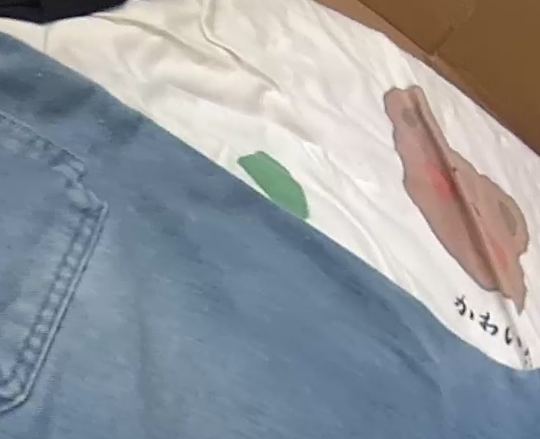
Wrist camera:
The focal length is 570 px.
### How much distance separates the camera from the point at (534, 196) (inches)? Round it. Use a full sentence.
The point at (534, 196) has a depth from the camera of 22 in.

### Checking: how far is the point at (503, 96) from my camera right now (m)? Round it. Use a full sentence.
In camera coordinates, the point at (503, 96) has a depth of 0.71 m.

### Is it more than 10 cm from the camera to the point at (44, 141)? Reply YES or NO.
YES.

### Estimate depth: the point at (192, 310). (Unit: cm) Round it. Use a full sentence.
The point at (192, 310) is at a depth of 26 cm.

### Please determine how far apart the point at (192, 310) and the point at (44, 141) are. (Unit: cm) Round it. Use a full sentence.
The actual distance between the point at (192, 310) and the point at (44, 141) is close to 11 cm.

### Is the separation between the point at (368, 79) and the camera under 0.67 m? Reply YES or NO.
YES.

